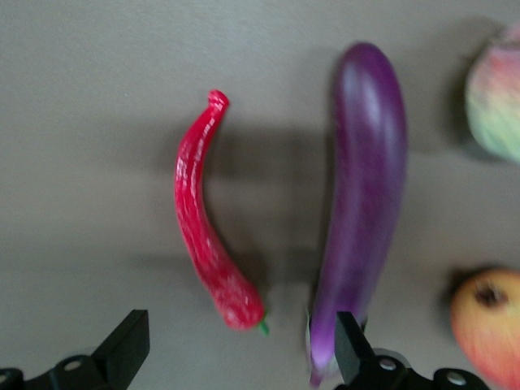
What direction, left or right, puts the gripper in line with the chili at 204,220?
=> left
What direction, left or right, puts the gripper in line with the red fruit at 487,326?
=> right
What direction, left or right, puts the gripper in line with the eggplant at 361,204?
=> right
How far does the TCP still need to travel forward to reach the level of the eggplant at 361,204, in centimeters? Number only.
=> 2.0
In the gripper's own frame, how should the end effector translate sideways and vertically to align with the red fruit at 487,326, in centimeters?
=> 16.3 right, 2.8 down
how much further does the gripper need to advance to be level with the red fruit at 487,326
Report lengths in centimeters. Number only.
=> 4.5
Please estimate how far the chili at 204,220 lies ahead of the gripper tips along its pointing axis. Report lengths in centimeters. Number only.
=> 3.8
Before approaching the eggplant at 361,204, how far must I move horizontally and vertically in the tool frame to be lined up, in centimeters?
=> 6.7 right, 5.7 up
